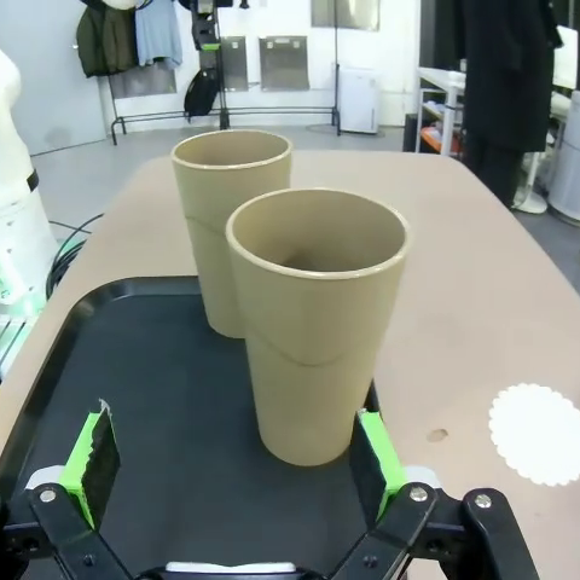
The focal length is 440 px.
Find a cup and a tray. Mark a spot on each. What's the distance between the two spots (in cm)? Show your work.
Cup: pixel (318, 254), depth ≈ 24.7 cm
Tray: pixel (203, 494), depth ≈ 25.9 cm
Difference across the image ≈ 16.2 cm
Depth difference = 25.9 - 24.7 = 1.2 cm
Straight-line distance = sqrt(difference across the image^2 + depth difference^2) = sqrt(16.2^2 + 1.2^2) = 16.2 cm
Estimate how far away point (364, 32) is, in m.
3.19
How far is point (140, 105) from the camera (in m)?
3.74
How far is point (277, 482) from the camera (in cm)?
26.1
